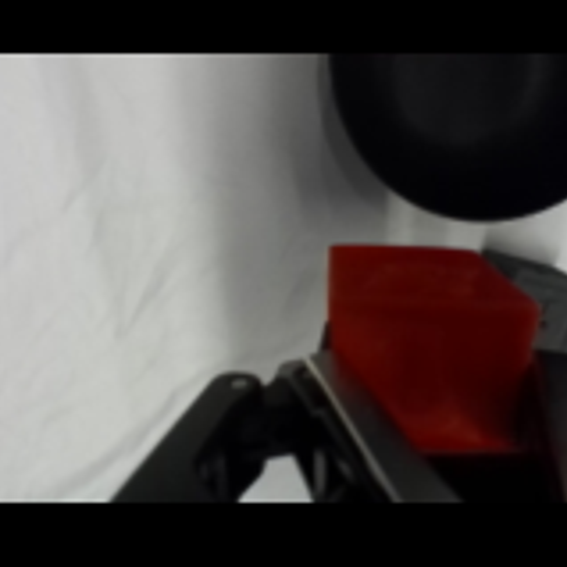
Give me the depth of the surface at (147, 308). Answer in a sentence. -> In camera coordinates, the surface at (147, 308) has a depth of 12.4 inches.
Quick one: the red cube at pixel (433, 347) or the black bowl at pixel (493, 130), which is farther out from the camera? Answer in a sentence. -> From the camera's viewpoint, the farther of the black bowl at pixel (493, 130) and the red cube at pixel (433, 347) is the black bowl.
How far into the scene is the surface at (8, 183), counting from the camera? Answer in a sentence. -> In camera coordinates, the surface at (8, 183) has a depth of 11.6 inches.
The surface at (169, 386) or the surface at (468, 329), farther from camera? Answer in a sentence. -> In this photo, of the surface at (169, 386) and the surface at (468, 329), the more distant one is the surface at (169, 386).
Depth of the surface at (126, 369) from the viewer? Answer in a sentence. -> Judging by eye, the surface at (126, 369) is 12.9 inches from the camera.
camera to the surface at (112, 336) distance pls
Answer in a sentence. -> The estimated depth of the surface at (112, 336) from the camera is 12.7 inches.
Need depth of the surface at (12, 169) from the camera. Answer in a sentence. -> Judging by eye, the surface at (12, 169) is 11.5 inches from the camera.
